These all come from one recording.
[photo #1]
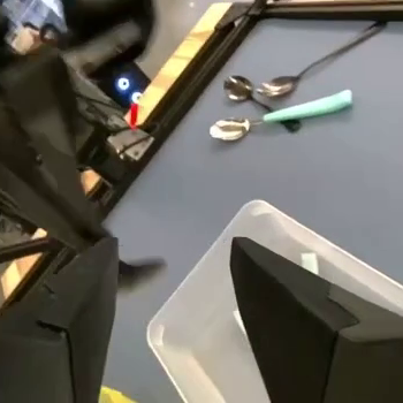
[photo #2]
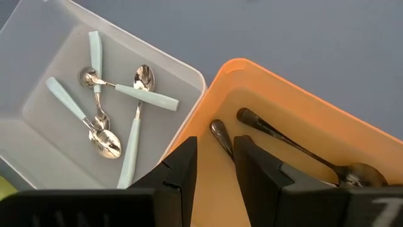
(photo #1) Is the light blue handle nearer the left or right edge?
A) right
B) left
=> A)
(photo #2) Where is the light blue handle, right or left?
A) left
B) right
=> A)
